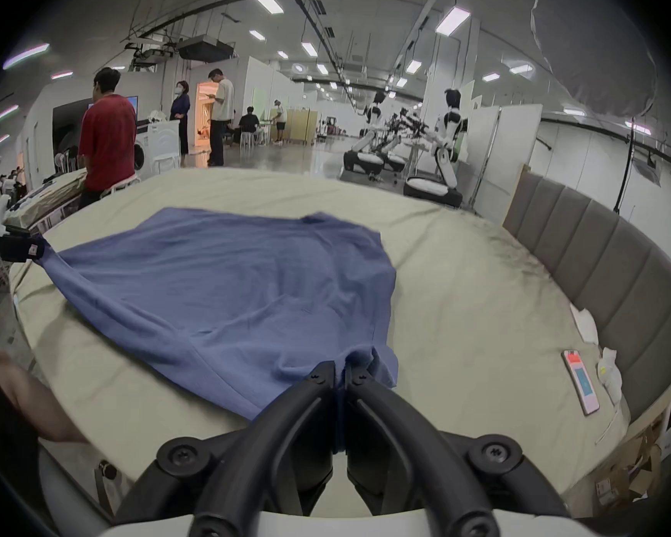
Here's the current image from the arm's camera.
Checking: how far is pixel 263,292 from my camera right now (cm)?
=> About 32.2 cm
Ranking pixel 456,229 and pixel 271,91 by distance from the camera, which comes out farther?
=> Pixel 271,91
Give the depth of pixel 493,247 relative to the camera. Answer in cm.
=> About 65.9 cm
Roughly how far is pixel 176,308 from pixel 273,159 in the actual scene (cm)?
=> About 474.6 cm
